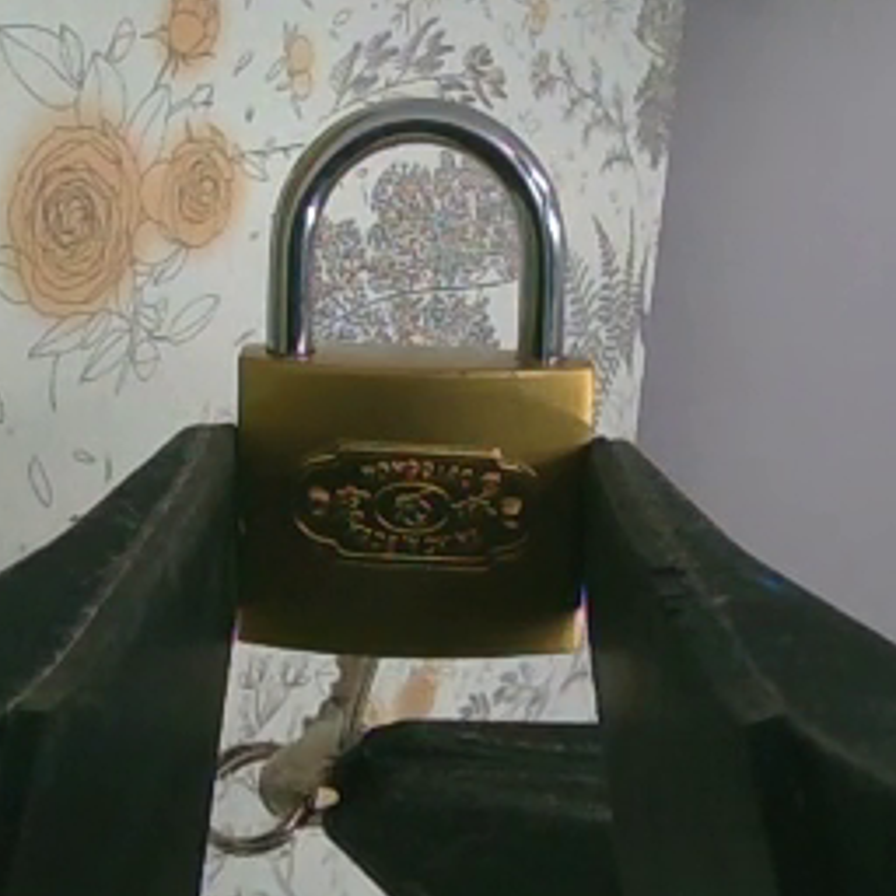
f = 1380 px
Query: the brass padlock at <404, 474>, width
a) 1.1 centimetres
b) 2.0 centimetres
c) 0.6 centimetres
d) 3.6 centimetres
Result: d
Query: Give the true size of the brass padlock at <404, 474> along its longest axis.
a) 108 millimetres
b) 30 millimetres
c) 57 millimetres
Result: c
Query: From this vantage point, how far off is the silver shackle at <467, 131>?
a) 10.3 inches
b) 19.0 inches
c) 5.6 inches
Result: c
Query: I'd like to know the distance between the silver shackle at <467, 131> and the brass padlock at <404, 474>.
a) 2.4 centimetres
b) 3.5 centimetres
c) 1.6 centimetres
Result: b
